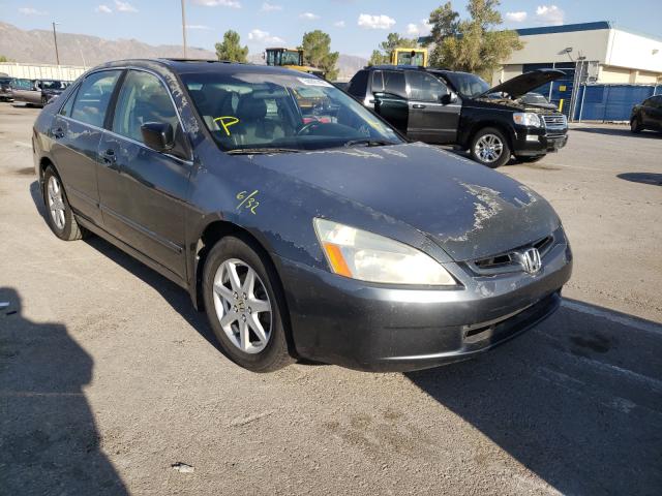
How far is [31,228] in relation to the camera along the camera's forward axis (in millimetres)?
5480

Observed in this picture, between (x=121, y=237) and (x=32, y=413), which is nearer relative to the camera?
(x=32, y=413)

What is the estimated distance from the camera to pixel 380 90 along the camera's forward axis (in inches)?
415

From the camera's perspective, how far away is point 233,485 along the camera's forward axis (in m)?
2.11

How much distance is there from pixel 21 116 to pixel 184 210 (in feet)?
71.3

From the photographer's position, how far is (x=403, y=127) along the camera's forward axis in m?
10.5

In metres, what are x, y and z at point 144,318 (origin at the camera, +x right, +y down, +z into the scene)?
(-1.21, 0.46, 3.52)

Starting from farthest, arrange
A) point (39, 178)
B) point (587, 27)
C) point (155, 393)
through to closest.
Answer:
point (587, 27) → point (39, 178) → point (155, 393)

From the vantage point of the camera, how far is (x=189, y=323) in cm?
347

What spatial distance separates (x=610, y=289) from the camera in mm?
4277

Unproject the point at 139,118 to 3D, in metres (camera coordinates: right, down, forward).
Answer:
(-1.28, -0.87, 3.64)

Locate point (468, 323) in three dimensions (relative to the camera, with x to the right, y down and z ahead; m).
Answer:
(0.60, 0.33, 2.38)

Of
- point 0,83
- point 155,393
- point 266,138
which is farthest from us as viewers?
point 0,83

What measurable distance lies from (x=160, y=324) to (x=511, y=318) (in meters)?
2.12

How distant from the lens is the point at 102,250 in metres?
4.84

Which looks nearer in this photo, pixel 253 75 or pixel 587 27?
pixel 253 75

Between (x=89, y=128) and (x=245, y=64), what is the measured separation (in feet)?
4.21

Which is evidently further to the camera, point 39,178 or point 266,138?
point 39,178

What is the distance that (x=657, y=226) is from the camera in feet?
20.7

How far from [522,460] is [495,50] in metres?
50.4

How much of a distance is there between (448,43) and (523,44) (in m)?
7.91

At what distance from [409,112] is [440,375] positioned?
8.10 meters

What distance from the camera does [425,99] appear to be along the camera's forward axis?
10.4 metres
